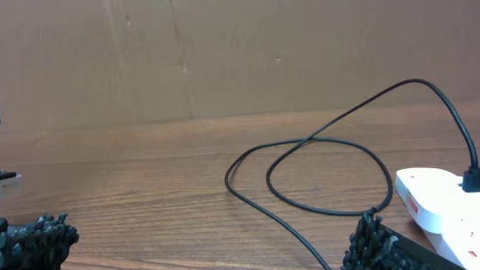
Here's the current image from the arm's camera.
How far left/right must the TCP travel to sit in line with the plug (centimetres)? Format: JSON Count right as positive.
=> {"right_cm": 24.2}
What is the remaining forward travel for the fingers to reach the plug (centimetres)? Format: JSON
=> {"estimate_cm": 15.6}
